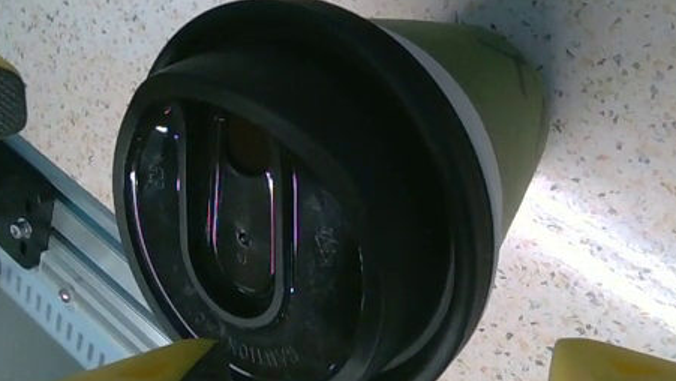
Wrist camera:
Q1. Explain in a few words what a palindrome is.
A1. A word that reads the same backwards.

Q2. how far to the cup seen at (317, 218) from the fingertips
No need to be exact. Tell me briefly.
A2. My estimate: 3 centimetres.

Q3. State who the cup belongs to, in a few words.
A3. I can't tell from a photo.

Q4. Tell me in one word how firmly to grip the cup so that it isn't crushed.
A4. Gently

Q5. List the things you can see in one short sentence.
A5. I can see a green cup with a black lid on a speckled surface, a metal rail, and some yellow gripper fingers.

